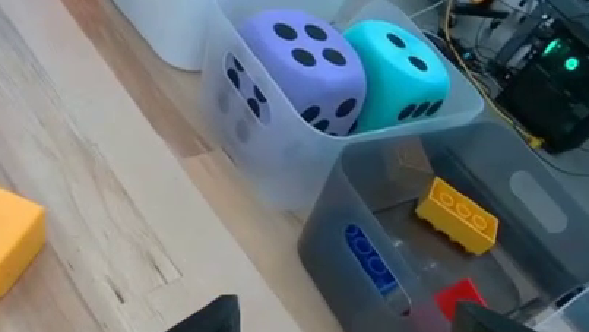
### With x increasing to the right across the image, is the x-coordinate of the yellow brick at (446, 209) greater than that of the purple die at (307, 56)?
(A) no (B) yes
(B) yes

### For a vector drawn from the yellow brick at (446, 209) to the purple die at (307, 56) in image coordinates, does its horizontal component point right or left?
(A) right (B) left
(B) left

